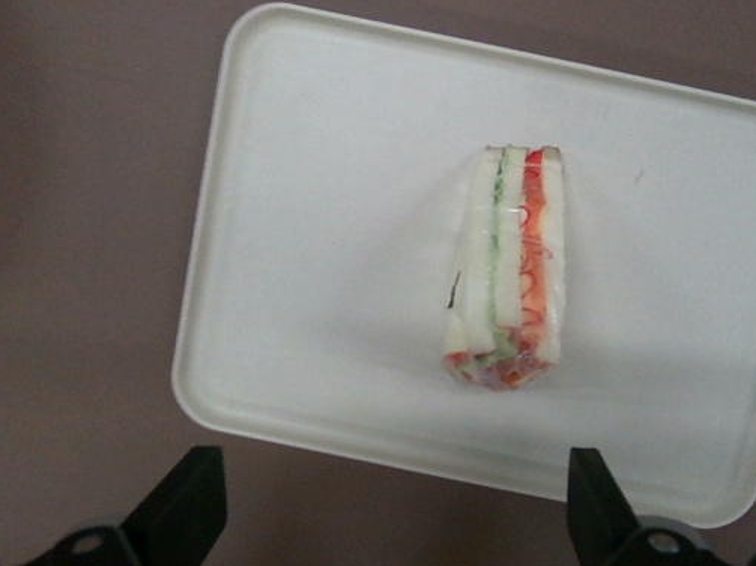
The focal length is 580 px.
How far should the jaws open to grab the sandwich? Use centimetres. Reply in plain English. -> I'd say 6.0 cm.
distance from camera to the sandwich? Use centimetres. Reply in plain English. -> Its depth is about 30.7 cm.
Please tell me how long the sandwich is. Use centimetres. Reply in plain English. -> Looks like 14.1 cm.
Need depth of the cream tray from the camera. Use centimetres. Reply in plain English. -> Somewhere near 35.5 cm.
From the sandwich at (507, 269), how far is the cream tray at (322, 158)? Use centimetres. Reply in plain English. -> Looks like 13.6 cm.
